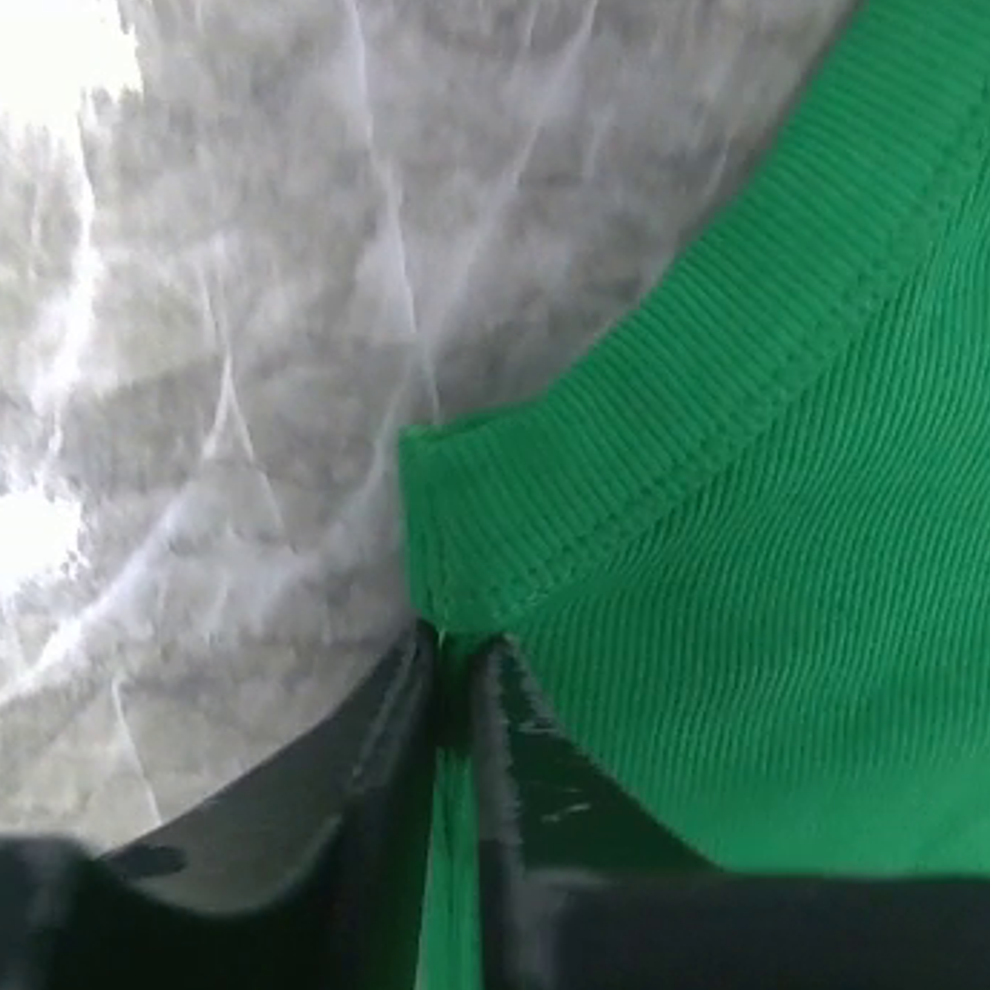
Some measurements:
Report the distance the green cloth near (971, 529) lies ahead of the fingertips along the gripper's heading. Roughly is fine.
0.02 m.
Work out how far left or right the green cloth is from the claw. Roughly is fine.
Right 0.07 m.
